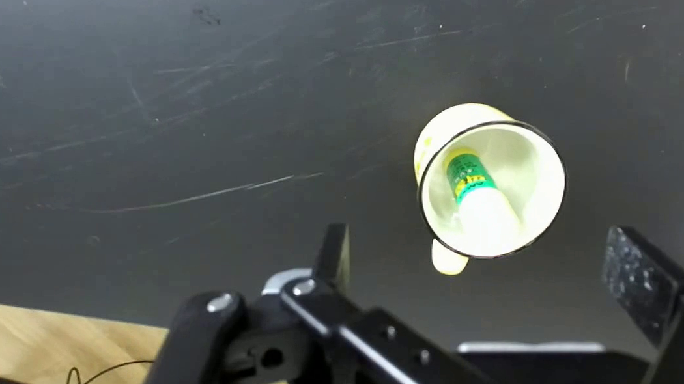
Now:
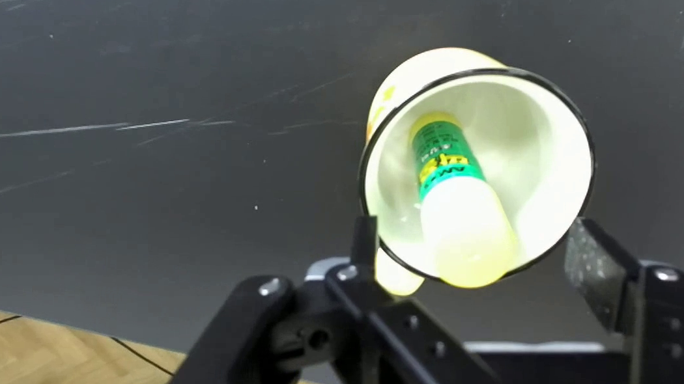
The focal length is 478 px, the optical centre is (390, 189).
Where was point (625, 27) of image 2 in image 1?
[582, 73]
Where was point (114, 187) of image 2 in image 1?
[245, 228]
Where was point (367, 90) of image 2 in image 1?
[410, 139]
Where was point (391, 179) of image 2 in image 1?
[437, 198]
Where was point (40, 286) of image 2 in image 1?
hidden
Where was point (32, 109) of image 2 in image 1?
[192, 183]
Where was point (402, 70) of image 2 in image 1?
[433, 124]
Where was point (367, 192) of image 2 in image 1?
[424, 209]
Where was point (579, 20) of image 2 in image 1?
[549, 73]
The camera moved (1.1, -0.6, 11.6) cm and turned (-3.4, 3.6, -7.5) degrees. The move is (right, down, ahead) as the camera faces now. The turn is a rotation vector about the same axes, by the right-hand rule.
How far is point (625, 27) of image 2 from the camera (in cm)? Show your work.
Match in image 1: (582, 73)
Lens distortion: small
With the camera's turn undone = (582, 73) rotated by (3.4, -3.6, 7.5) degrees = (566, 70)
Parallax in x = 566 - 625 = -59 px
Pixels from centre = 566 - 390 = 176 px
Depth = (focal length · move right - pixels from centre · move ahead) / parallax = (478 · 1.1 - 176 · 11.6) / (-59) = (525.8 - 2041.6) / (-59) = -1515.8 / (-59) = 25.7 cm
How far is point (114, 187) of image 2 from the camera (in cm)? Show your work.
Match in image 1: (245, 228)
Lens distortion: small
With the camera's turn undone = (245, 228) rotated by (3.4, -3.6, 7.5) degrees = (210, 179)
Parallax in x = 210 - 114 = 96 px
Pixels from centre = 210 - 390 = -180 px
Depth = (focal length · move right - pixels from centre · move ahead) / parallax = (478 · 1.1 - (-180) · 11.6) / 96 = (525.8 - (-2088)) / 96 = 2613.8 / 96 = 27.2 cm
